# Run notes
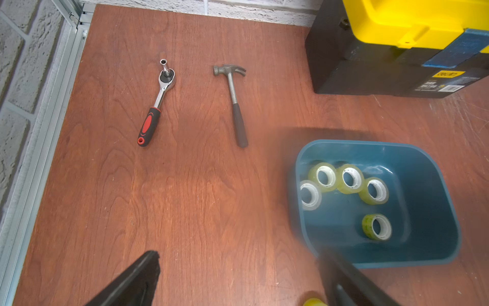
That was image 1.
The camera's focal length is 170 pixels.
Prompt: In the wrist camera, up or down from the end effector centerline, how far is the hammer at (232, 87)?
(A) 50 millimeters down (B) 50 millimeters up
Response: (B)

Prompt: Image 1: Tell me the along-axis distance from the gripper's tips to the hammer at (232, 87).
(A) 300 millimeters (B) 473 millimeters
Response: (A)

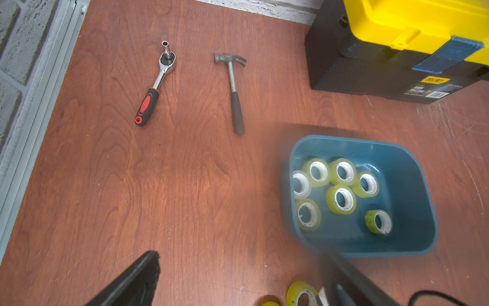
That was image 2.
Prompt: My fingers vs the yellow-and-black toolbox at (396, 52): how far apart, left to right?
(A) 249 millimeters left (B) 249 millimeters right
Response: (B)

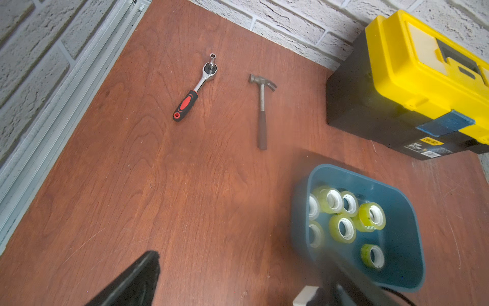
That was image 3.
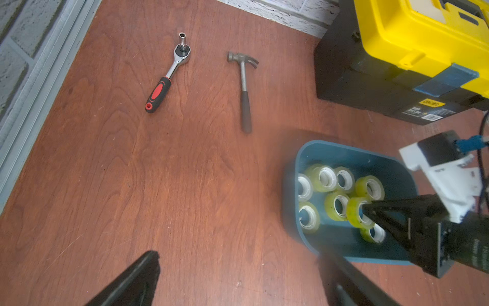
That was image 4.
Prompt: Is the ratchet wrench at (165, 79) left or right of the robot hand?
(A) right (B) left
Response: (B)

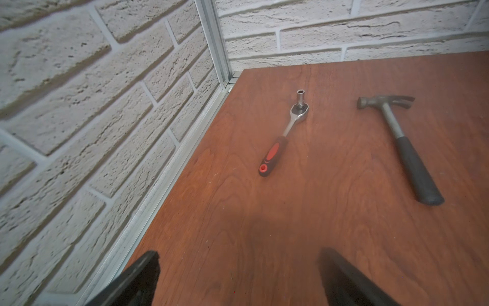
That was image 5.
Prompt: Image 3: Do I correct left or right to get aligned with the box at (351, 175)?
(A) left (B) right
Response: (B)

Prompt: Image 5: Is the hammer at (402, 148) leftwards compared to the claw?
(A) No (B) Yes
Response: (A)

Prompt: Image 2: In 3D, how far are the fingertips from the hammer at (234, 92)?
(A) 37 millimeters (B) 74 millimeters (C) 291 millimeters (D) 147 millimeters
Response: (C)

